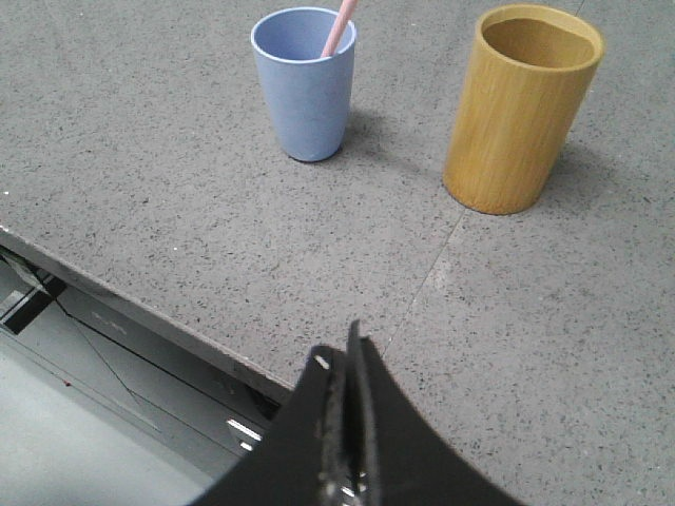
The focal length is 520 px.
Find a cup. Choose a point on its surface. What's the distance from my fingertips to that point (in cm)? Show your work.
Where the fingertips would meet: at (347, 383), depth ≈ 11.7 cm
Cup: at (304, 86), depth ≈ 37.9 cm
Forward = object depth - fingertip depth = 37.9 - 11.7 = 26.2 cm
Right of the fingertips ≈ -2.5 cm
Down from the fingertips ≈ -14.4 cm
Straight-line distance = √(forward² + right² + down²) = √(26.2² + (-2.5)² + (-14.4)²) = 30.0 cm
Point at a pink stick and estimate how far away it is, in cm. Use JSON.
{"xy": [338, 27], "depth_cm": 34.2}
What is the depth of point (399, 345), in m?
0.344
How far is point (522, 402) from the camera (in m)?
0.319
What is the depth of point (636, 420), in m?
0.312
